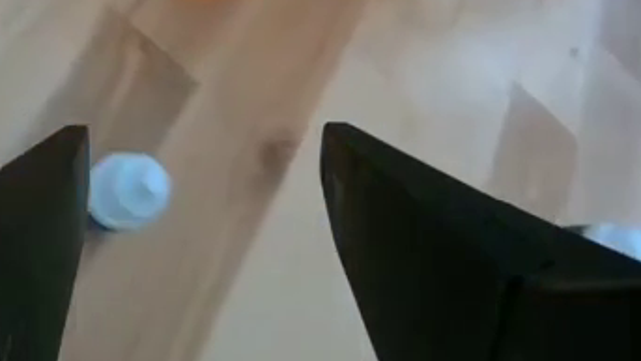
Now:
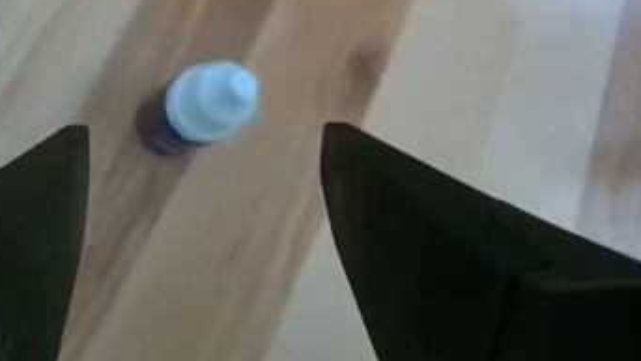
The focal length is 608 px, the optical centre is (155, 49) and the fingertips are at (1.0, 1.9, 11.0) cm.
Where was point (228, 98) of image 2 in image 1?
[142, 188]
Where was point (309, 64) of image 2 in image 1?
[222, 151]
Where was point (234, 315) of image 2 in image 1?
out of view
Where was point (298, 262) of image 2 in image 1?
[197, 349]
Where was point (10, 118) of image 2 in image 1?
out of view
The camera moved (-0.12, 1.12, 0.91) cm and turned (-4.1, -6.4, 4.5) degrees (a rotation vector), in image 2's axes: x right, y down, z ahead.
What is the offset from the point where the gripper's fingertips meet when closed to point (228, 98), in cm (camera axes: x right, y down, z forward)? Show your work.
In image 1: (142, 188)
Lens distortion: small
With the camera's turn undone = (142, 188) rotated by (4.1, 6.4, -4.5) degrees = (219, 141)
Parallax in y = 141 - 98 = 43 px
Pixels from centre = 141 - 49 = 92 px
Depth = (focal length × move down - pixels from centre × move ahead) / parallax = (608 × 1.12 - 92 × 0.91) / 43 = (680.96 - 83.72) / 43 = 597.24 / 43 = 13.9 cm
Right of the camera = (x - centre x) × depth / focal length = (228 - 155) × 13.9 / 608 = 1.7 cm
Down from the camera = (y - centre y) × depth / focal length = (98 - 49) × 13.9 / 608 = 1.1 cm
Offset = (right, down, depth) - fingertips = (1.7, 1.1, 13.9) - (1.0, 1.9, 11.0) = (0.7, -0.8, 2.9) cm
Would closing now pinch that exact spot? no
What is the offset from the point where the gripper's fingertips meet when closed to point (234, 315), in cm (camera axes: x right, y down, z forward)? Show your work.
In image 1: out of view, so can't triangulate
Estimated depth ≈ 16.3 cm
Right of the camera = (x - centre x) × depth / focal length = (234 - 155) × 16.3 / 608 = 2.1 cm
Down from the camera = (y - centre y) × depth / focal length = (315 - 49) × 16.3 / 608 = 7.1 cm
Offset = (right, down, depth) - fingertips = (2.1, 7.1, 16.3) - (1.0, 1.9, 11.0) = (1.1, 5.2, 5.3) cm
Would closing now pinch that exact spot? no
